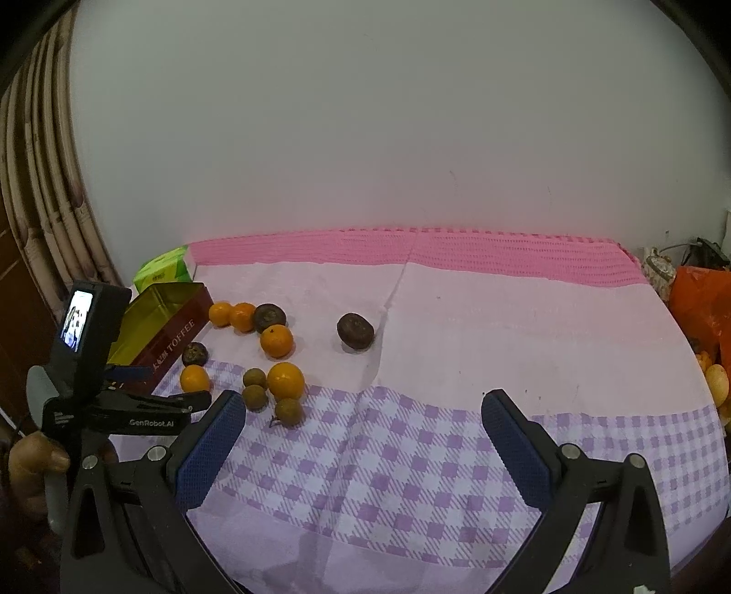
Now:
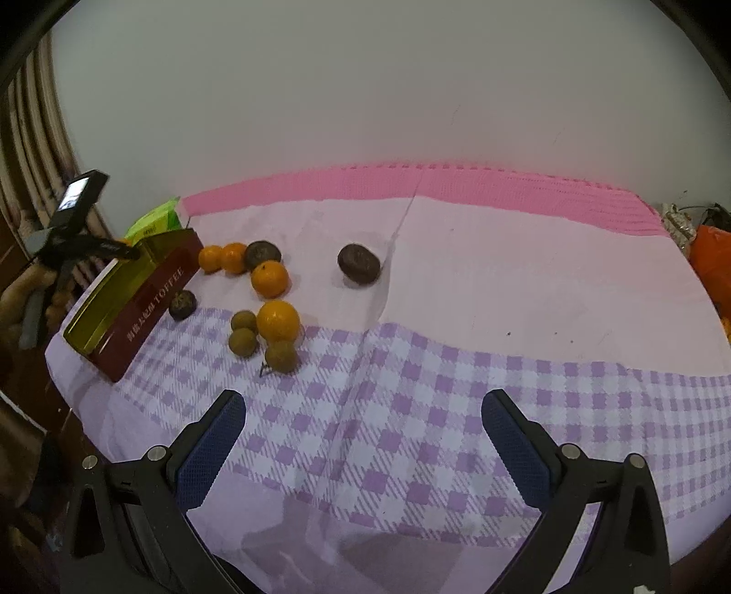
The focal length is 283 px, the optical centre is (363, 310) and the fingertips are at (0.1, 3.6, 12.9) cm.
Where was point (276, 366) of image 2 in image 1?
[285, 419]
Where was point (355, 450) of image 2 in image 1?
[352, 488]
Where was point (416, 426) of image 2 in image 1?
[402, 470]
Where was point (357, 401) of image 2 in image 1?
[353, 450]
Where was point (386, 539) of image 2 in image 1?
[377, 558]
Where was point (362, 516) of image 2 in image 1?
[358, 538]
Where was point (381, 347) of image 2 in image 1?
[374, 406]
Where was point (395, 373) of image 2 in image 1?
[385, 429]
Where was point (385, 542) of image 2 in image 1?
[376, 561]
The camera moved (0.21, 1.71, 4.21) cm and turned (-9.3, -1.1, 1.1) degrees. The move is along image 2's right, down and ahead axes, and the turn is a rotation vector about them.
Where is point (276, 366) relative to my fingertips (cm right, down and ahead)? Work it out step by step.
In image 1: (285, 419)
Lens distortion: too large to triangulate
Estimated depth ≈ 20.2 cm
Right of the camera ≈ -6.5 cm
Down from the camera ≈ 4.2 cm
Offset = (right, down, depth) - fingertips = (-6.5, 4.2, 20.2) - (0.1, 3.6, 12.9) = (-6.6, 0.6, 7.3) cm
Between the fingers? no
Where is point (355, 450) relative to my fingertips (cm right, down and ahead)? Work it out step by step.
In image 1: (352, 488)
Lens distortion: too large to triangulate
Estimated depth ≈ 14.5 cm
Right of the camera ≈ -0.4 cm
Down from the camera ≈ 7.9 cm
Offset = (right, down, depth) - fingertips = (-0.4, 7.9, 14.5) - (0.1, 3.6, 12.9) = (-0.5, 4.3, 1.6) cm
Between the fingers? no
